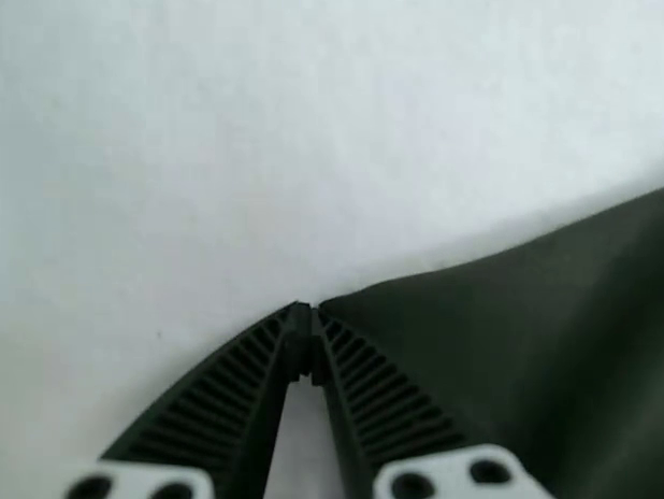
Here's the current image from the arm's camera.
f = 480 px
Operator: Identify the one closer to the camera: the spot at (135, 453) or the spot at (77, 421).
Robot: The spot at (135, 453)
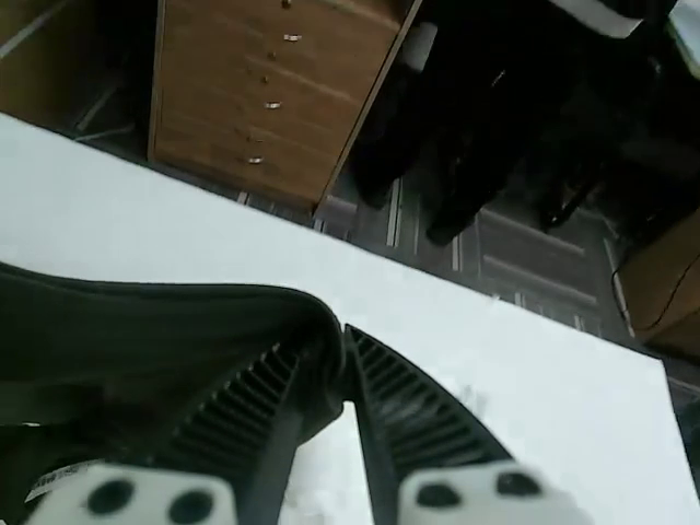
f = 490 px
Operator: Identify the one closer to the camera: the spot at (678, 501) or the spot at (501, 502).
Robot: The spot at (501, 502)
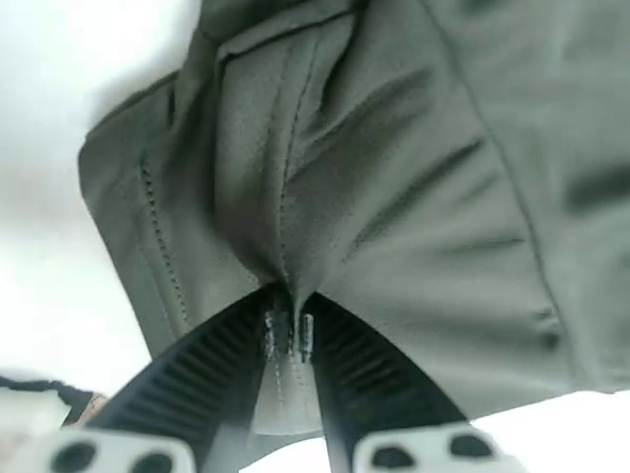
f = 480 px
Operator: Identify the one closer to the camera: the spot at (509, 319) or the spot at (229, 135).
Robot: The spot at (229, 135)
